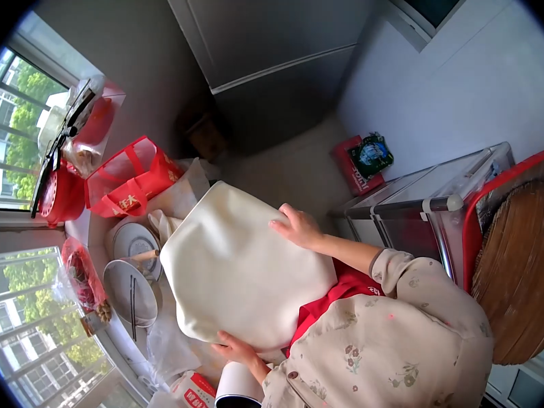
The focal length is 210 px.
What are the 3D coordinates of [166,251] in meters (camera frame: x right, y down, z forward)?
(-0.239, 0.105, 0.422)

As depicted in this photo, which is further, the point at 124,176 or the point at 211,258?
the point at 124,176

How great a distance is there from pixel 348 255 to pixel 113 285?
0.776m

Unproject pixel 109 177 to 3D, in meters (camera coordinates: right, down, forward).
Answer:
(-0.575, -0.103, 0.573)

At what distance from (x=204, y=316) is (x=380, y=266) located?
403mm

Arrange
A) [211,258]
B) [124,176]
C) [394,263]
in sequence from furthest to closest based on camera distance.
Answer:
[124,176]
[211,258]
[394,263]

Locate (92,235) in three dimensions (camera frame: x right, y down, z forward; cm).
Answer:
(-77.2, 12.0, 63.9)

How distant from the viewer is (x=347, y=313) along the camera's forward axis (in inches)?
10.64

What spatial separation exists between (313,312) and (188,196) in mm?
506

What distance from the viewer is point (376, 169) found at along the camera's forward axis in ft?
3.760

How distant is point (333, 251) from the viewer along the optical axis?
412 millimetres

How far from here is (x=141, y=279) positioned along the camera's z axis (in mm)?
572

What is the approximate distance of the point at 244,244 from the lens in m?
0.453

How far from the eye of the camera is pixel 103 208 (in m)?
0.509

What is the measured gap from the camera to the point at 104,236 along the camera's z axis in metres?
0.641

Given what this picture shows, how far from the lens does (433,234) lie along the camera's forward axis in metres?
0.393

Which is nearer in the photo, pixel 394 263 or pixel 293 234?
pixel 394 263

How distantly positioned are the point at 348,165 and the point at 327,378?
124.8 cm

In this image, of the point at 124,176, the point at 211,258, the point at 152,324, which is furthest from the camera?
the point at 124,176

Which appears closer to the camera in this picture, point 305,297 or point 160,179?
point 305,297

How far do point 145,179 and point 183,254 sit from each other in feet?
0.837

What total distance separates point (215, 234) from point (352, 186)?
1.070m

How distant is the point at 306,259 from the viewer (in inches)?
18.56
